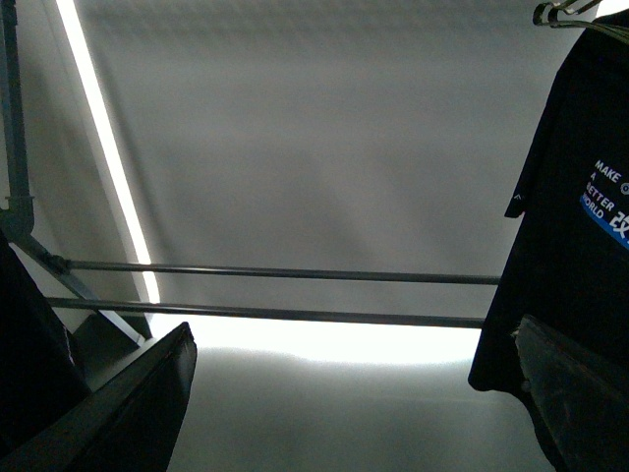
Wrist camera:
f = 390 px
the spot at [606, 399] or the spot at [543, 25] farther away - the spot at [543, 25]
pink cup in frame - N
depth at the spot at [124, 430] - 70 millimetres
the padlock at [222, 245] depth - not found
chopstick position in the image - not visible
